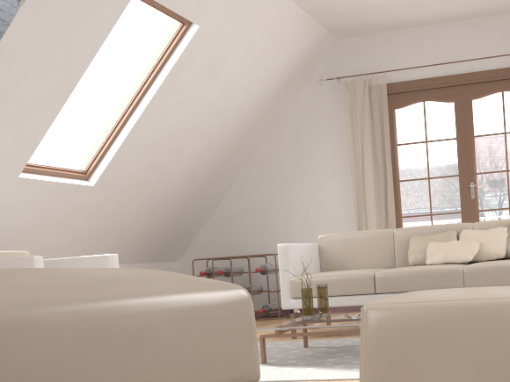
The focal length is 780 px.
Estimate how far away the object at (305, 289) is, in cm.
425.3
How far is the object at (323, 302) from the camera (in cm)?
434.8
